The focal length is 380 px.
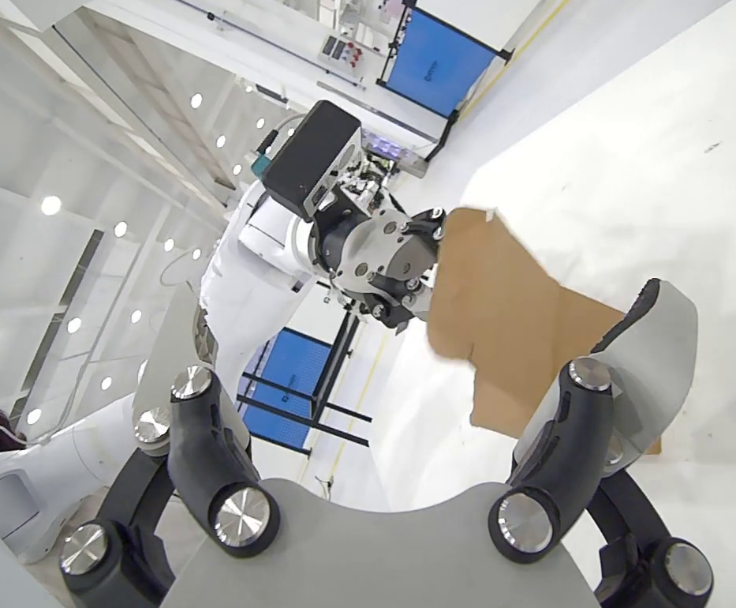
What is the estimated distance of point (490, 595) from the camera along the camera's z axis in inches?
2.13

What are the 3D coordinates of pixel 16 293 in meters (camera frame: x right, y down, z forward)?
(-3.900, -0.115, 4.347)

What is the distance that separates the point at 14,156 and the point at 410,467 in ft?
16.193

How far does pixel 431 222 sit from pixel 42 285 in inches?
229.80

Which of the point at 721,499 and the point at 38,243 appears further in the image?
the point at 38,243

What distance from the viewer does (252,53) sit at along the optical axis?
11.895ft

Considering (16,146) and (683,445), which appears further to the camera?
(16,146)

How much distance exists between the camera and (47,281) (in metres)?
4.660

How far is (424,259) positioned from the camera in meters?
0.284

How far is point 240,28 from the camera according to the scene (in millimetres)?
3563

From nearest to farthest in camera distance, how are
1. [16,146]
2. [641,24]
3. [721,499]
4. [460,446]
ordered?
[721,499], [460,446], [641,24], [16,146]

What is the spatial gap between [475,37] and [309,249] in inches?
145.80

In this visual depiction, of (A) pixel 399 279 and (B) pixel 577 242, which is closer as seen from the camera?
(A) pixel 399 279

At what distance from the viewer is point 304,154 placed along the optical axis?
8.52 inches

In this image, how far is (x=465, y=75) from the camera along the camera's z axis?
3.529 metres

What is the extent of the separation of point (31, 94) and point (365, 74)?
318.7cm

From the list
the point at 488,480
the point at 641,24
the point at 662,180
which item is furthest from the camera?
the point at 641,24

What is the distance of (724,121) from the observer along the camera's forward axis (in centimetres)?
22.8

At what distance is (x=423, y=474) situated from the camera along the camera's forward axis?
512 millimetres

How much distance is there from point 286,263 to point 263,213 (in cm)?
5.2

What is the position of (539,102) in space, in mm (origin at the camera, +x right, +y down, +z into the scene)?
(1092, -1314, 2307)

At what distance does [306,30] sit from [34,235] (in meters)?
3.644

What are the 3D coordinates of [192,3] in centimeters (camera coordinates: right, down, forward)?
(-168.4, -278.9, 333.2)
